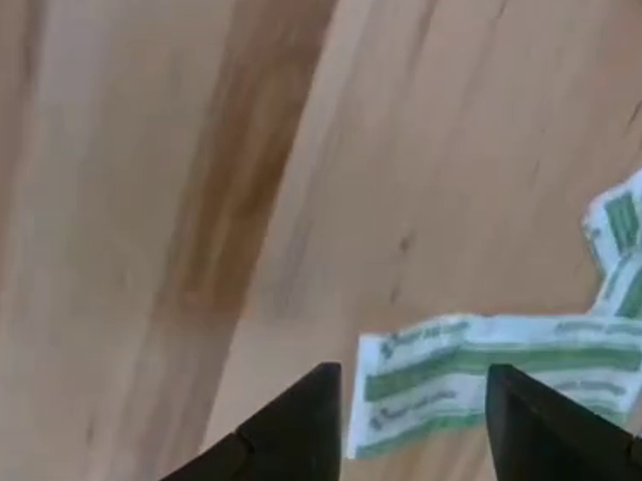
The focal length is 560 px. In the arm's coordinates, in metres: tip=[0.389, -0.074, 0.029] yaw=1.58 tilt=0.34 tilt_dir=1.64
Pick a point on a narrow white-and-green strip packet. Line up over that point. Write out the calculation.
Narrow white-and-green strip packet: pixel (591, 355)
Going straight down, the gripper lands at: (375, 354)
Gap right in the image ≈ 0.063 m
Gap up in the image ≈ -0.010 m
Image right, in the arm's axes = (cos(yaw), sin(yaw)) = (cos(1.58), sin(1.58)) = (-0.009, 1.000)
Image up, in the arm's axes = (-sin(yaw), cos(yaw)) = (-1.000, -0.009)
Move = gap right · image right + gap up · image up = 0.063 · (-0.009, 1.000) + (-0.010) · (-1.000, -0.009) = (0.009, 0.063) m
Goal = tip + move = (0.389, -0.074) + (0.009, 0.063) = (0.398, -0.011) m
Length of the move = √(0.009² + 0.063²) = 0.064 m
Lined up before moving (within 0.02 m)? 0.064 ≥ 0.02, so no
